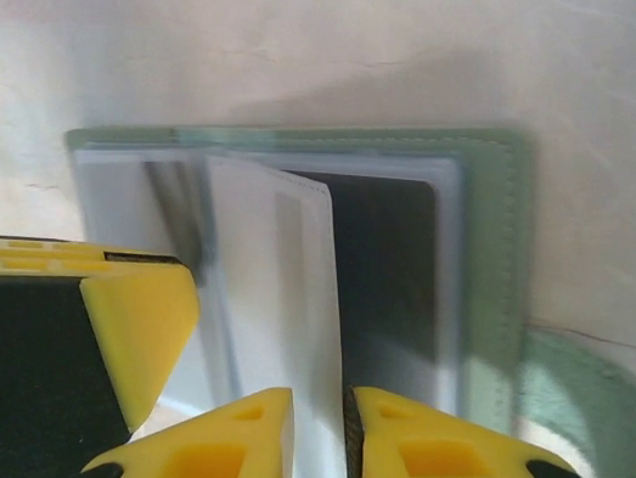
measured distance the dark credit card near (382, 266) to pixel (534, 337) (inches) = 1.3
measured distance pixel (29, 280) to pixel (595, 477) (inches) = 4.7
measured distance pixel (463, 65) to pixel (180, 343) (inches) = 3.5
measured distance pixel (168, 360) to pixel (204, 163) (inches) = 2.2
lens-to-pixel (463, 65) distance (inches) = 3.6
